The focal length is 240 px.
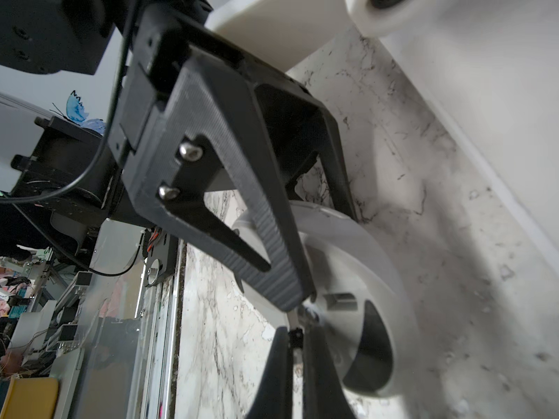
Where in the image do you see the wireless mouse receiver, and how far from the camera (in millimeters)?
(295, 331), 90 millimeters

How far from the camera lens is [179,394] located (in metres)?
0.220

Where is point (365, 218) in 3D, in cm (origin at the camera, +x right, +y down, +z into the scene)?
(5.0, 0.4, 13.2)

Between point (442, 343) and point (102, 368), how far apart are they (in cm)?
46.8

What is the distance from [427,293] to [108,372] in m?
0.439

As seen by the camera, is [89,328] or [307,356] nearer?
[307,356]

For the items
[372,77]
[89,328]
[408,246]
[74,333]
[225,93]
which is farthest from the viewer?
[74,333]

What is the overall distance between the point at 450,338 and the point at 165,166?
0.129 m

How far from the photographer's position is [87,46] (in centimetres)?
12.2

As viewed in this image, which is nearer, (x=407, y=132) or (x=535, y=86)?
(x=535, y=86)

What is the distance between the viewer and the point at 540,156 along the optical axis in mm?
79

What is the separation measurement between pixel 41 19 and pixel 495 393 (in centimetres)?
22.6

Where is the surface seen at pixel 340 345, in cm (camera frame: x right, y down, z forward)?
(2.5, 5.1, 9.3)

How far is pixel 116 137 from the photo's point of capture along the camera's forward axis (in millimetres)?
106

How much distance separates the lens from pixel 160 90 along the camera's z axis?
89 millimetres

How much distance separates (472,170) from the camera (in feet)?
0.328

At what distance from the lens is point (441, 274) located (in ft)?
0.325

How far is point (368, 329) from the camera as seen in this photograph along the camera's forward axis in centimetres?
8.4
